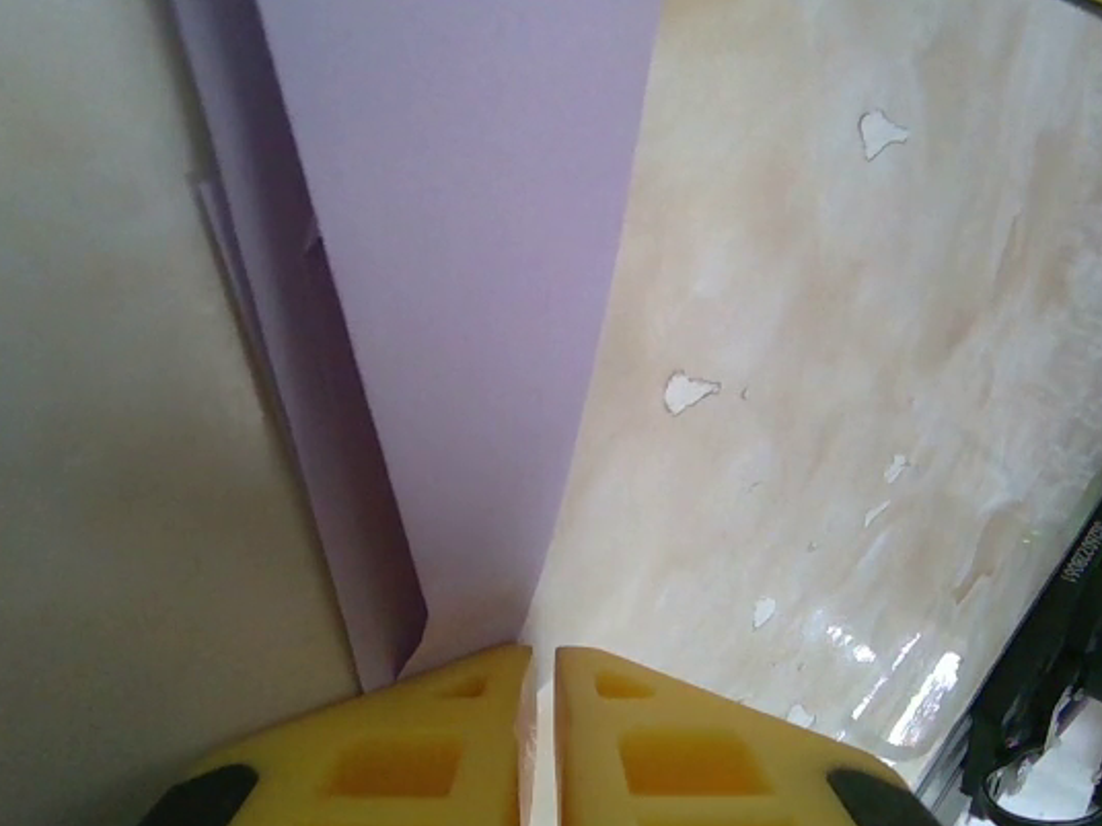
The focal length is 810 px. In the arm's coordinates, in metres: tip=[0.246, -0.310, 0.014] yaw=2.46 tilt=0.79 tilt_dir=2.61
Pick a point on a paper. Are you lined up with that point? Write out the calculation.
Paper: at (463, 200)
Spot straight below the gripper: (524, 676)
Offset right in the image ≈ -0.008 m
Offset up in the image ≈ 0.056 m
Image right, in the arm's axes = (cos(yaw), sin(yaw)) = (cos(2.46), sin(2.46)) = (-0.777, 0.630)
Image up, in the arm's axes = (-sin(yaw), cos(yaw)) = (-0.630, -0.777)
Move = offset right × image right + offset up × image up = -0.008 × (-0.777, 0.630) + 0.056 × (-0.630, -0.777) = (-0.029, -0.049) m
Target = tip + move = (0.246, -0.310) + (-0.029, -0.049) = (0.217, -0.359) m
Distance to move = √((-0.029)² + (-0.049)²) = 0.057 m
Lined up (within 0.02 m)? 0.057 ≥ 0.02, so no
